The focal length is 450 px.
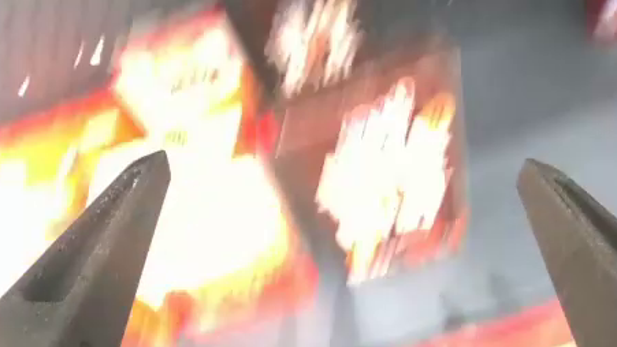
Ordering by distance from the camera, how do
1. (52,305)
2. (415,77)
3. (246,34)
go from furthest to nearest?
(246,34) → (415,77) → (52,305)

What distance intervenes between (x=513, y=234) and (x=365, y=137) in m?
0.148

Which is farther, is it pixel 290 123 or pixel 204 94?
pixel 204 94

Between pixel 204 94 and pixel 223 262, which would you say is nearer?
pixel 223 262

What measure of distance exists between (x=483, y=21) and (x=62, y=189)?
1.460 ft

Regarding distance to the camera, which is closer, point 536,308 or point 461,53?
point 536,308

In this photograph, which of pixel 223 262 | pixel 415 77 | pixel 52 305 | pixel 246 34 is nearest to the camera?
pixel 52 305

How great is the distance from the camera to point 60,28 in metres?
0.387

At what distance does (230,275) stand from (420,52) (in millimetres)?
182

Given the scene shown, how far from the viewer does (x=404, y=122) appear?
24.6 cm

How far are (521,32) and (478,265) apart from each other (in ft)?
0.889

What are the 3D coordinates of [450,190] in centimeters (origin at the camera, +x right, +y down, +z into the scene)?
(9.1, 1.1, 29.3)

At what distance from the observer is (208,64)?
0.383m

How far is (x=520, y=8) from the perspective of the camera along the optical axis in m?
0.479

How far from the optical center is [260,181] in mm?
253

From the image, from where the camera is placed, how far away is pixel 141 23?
0.398m

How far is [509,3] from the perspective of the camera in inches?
18.67

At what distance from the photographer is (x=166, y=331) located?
1.094 feet

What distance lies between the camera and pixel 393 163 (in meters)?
0.264

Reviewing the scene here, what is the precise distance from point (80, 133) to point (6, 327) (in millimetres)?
378

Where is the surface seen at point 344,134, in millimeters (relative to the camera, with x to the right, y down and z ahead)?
(19, -20, 244)

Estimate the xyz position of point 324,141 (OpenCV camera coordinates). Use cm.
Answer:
(0.9, -1.7, 24.5)

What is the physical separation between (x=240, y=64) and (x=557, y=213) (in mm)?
327
